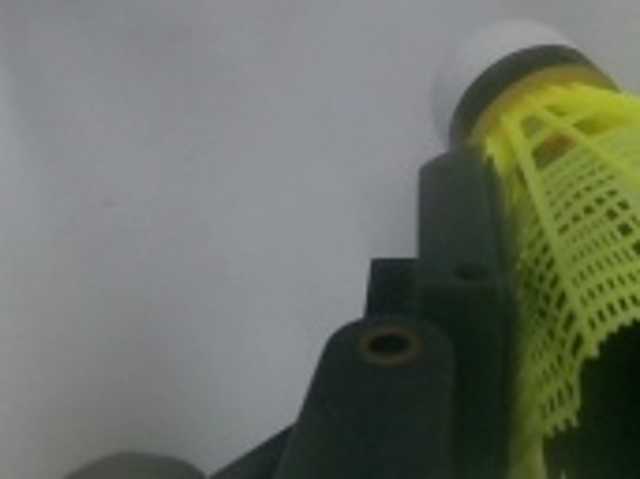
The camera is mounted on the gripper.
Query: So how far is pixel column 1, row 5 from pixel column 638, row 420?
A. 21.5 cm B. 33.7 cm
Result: A
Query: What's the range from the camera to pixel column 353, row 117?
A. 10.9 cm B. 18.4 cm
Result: B
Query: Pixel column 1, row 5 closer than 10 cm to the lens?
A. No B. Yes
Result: A
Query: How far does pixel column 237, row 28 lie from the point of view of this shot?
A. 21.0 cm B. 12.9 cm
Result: A
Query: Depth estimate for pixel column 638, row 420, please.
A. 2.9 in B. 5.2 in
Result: A
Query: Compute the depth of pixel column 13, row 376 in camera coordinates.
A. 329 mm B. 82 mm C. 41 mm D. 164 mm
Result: D
